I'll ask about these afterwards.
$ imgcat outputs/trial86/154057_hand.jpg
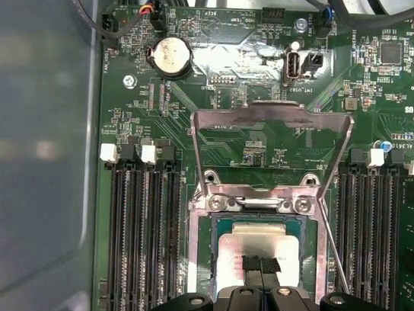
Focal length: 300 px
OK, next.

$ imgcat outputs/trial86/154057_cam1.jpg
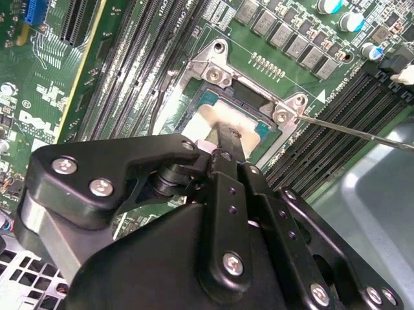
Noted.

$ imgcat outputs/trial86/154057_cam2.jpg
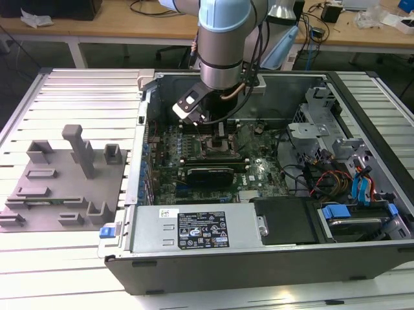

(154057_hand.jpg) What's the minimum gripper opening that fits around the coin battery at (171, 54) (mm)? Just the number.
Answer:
24
